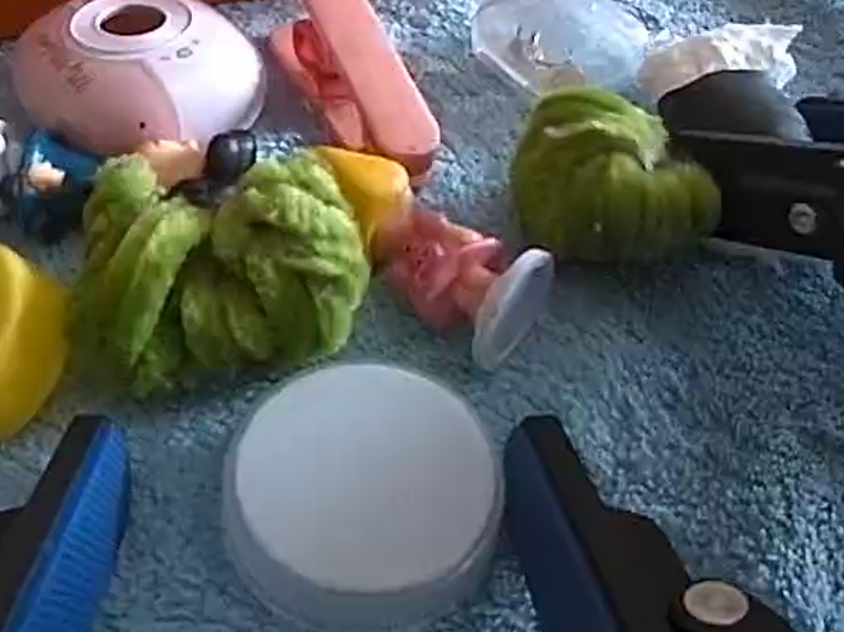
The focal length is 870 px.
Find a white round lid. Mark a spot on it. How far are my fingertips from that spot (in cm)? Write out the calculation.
Where the fingertips would meet: pixel (310, 440), depth ≈ 13.1 cm
White round lid: pixel (364, 475), depth ≈ 10.9 cm
Ahead = object depth - fingertip depth = 10.9 - 13.1 = -2.2 cm
Right of the fingertips ≈ 0.7 cm
Down from the fingertips ≈ -0.1 cm
Total distance = sqrt(ahead^2 + right^2 + down^2) = sqrt((-2.2)^2 + 0.7^2 + (-0.1)^2) = 2.3 cm
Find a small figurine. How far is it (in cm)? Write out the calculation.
Location: (31, 181)
Edges: (13, 221), (39, 129)
Span in pixels = sqrt((39 - 13)^2 + (221 - 129)^2) = 96 px
Real span ≈ 1.7 cm
Depth = focal length * real span / span in pixels = 870 * 1.7 / 96 = 15.4 cm
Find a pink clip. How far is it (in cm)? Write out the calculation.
Location: (340, 58)
Edges: (296, 89), (388, 37)
Span in pixels = sqrt((388 - 296)^2 + (89 - 37)^2) = 106 px
Real span ≈ 2.1 cm
Depth = focal length * real span / span in pixels = 870 * 2.1 / 106 = 17.2 cm
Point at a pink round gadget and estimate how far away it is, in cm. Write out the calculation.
Location: (111, 71)
Edges: (14, 82), (258, 56)
Span in pixels = sqrt((258 - 14)^2 + (82 - 56)^2) = 245 px
Real span ≈ 4.7 cm
Depth = focal length * real span / span in pixels = 870 * 4.7 / 245 = 16.7 cm
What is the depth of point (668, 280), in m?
0.147
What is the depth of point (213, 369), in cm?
13.2
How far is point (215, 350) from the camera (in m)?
0.120
